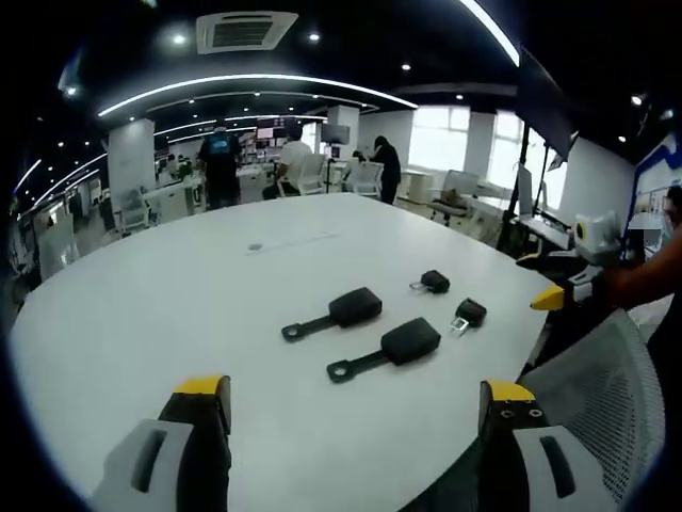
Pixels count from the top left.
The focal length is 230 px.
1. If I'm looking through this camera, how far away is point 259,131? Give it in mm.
Maybe 2930 mm.
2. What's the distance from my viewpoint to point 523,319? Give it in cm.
The depth is 35.9 cm.
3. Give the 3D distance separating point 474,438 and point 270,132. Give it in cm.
396.1 cm
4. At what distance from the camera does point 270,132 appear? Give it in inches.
Close to 115.4 in.
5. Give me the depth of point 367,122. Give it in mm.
Its depth is about 5729 mm.
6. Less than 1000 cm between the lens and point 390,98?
yep
